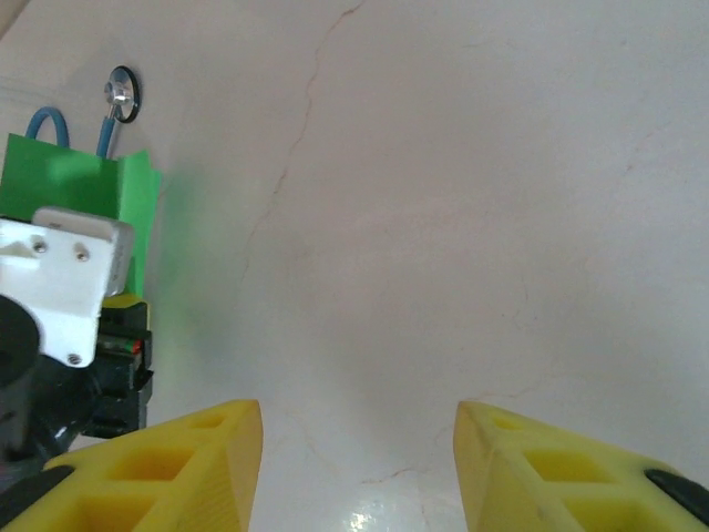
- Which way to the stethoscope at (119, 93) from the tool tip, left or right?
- Left!
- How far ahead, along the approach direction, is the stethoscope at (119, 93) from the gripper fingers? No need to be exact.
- About 32 cm.
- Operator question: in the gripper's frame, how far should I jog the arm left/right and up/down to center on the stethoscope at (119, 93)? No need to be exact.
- Left: 20 cm, up: 4 cm.
